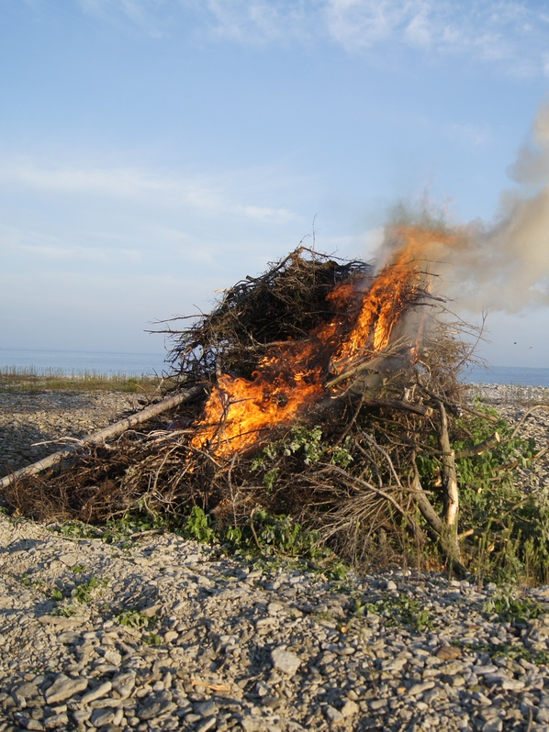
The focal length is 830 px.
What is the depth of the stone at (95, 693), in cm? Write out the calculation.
Edges: (80, 703), (112, 684)
Real size ≈ 17.2 cm
Apparent size = √((112 - 80)² + (703 - 684)²) = 37 px
Depth = focal length · real size / apparent size = 830 · 17.2 / 37 = 385.8 cm
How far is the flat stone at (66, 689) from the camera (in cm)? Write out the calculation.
Edges: (45, 701), (87, 679)
Real size ≈ 21.8 cm
Apparent size = √((87 - 45)² + (701 - 679)²) = 47 px
Depth = focal length · real size / apparent size = 830 · 21.8 / 47 = 385.0 cm
